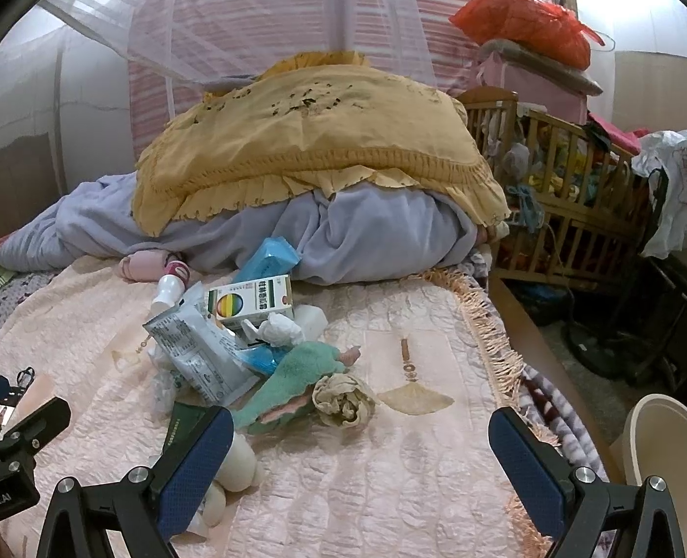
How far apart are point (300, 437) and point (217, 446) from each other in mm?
183

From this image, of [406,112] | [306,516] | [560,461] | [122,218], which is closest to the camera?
[560,461]

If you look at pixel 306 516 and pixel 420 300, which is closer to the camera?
pixel 306 516

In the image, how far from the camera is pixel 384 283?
1.463ft

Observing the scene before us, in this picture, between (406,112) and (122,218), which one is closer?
(406,112)

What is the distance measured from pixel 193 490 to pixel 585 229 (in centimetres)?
127.5

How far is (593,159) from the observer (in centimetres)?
74.8

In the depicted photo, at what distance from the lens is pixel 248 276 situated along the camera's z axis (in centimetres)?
40.2

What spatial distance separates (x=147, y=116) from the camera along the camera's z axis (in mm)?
1183

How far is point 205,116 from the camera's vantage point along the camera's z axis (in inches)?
19.76

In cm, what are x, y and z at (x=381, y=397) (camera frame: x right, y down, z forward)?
(3.7, 11.6, 27.9)

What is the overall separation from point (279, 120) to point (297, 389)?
39.7cm

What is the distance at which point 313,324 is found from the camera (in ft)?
1.151

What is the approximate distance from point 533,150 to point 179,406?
1078 millimetres

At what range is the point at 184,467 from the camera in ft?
0.214

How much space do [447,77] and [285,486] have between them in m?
1.669

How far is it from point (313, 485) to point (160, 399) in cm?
18.6

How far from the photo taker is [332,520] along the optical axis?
0.168 metres

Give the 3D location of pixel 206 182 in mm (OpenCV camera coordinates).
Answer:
(-234, -173, 470)

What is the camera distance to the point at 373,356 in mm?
329

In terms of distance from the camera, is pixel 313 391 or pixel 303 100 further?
pixel 303 100

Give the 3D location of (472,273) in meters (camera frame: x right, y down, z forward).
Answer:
(0.201, -0.013, 0.448)

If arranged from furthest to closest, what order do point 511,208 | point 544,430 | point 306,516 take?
point 511,208
point 544,430
point 306,516
